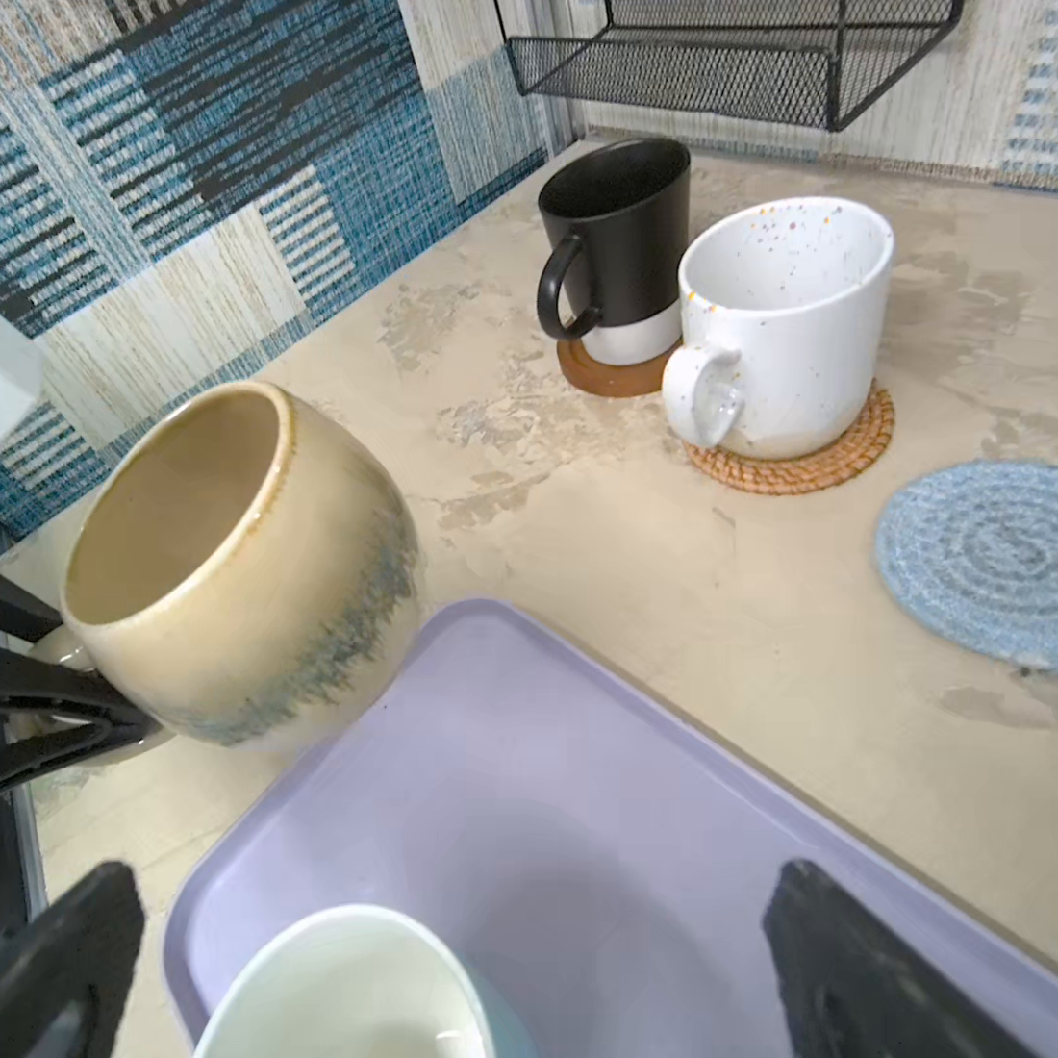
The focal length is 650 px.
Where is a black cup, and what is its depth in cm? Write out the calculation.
Location: (603, 225)
Edges: (612, 327), (614, 144)
Span in pixels = √((614 - 612)² + (327 - 144)²) = 183 px
True span ≈ 11.0 cm
Distance from the camera = focal length · true span / span in pixels = 650 · 11.0 / 183 = 39.1 cm
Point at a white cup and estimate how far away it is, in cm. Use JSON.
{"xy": [783, 277], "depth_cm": 34.9}
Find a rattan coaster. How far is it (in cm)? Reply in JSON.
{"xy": [776, 478], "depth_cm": 34.6}
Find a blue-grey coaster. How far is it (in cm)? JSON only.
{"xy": [1026, 558], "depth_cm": 27.6}
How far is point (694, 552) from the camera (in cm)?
34.0
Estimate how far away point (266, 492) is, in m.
0.17
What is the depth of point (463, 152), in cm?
72.0
